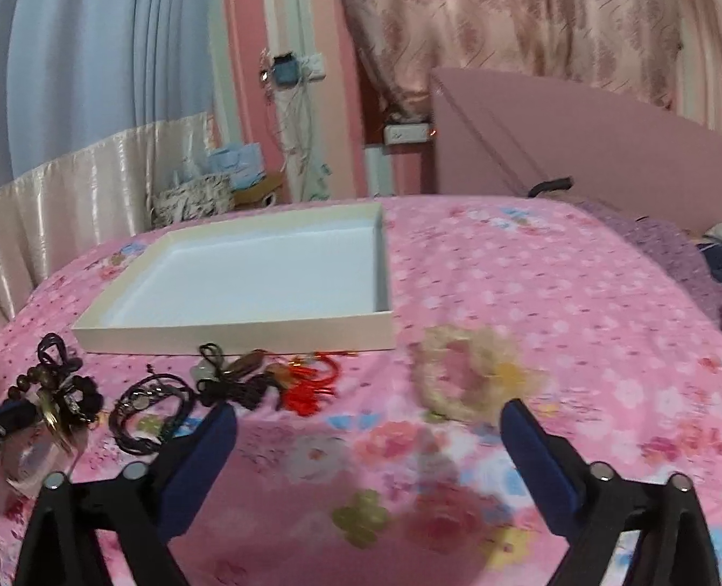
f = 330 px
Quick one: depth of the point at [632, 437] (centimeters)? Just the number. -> 13.7
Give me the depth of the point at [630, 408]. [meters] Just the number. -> 0.153
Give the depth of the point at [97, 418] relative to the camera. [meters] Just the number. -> 0.188
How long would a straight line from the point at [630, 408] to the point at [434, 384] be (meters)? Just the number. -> 0.138
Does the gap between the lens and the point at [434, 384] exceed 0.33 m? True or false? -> False
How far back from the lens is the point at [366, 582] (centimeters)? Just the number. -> 10.3
